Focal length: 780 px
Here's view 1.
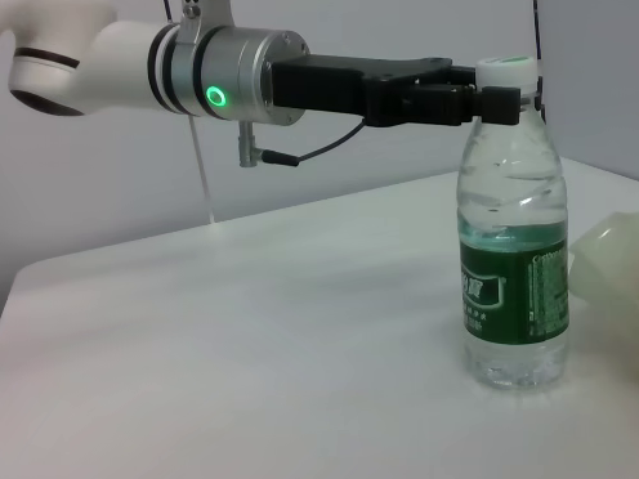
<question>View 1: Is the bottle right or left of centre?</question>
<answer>Right</answer>
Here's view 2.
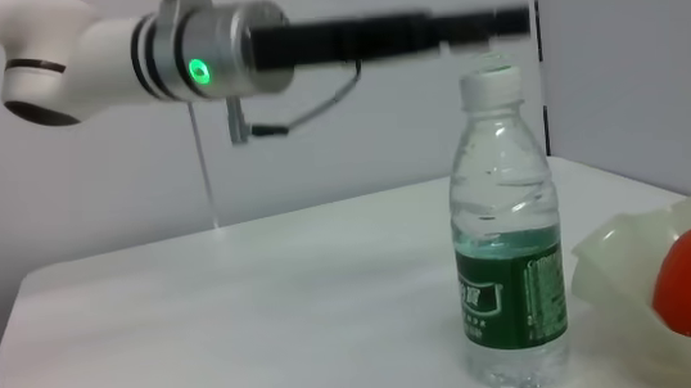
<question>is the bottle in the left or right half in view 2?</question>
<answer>Right</answer>
